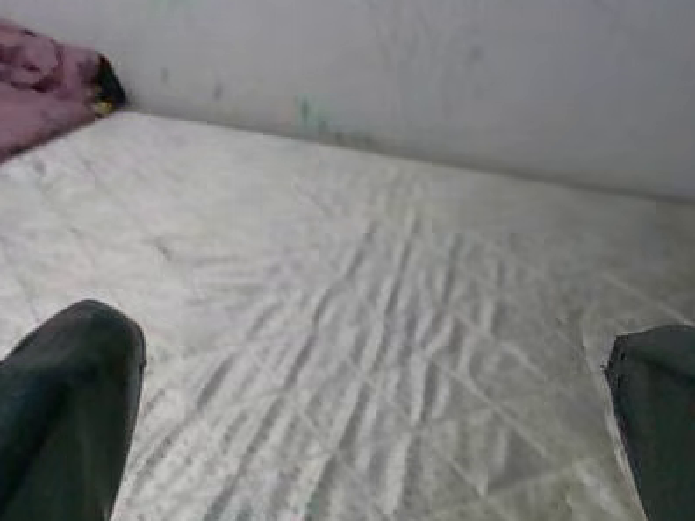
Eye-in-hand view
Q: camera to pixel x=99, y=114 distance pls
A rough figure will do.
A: 1.45 metres.
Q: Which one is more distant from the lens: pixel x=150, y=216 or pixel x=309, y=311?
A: Pixel x=150, y=216.
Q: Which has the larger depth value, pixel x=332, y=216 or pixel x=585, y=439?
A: Pixel x=332, y=216.
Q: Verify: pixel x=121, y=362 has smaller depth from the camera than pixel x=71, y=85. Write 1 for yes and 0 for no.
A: 1
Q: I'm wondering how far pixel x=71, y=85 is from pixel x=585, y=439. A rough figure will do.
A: 1.18 metres.
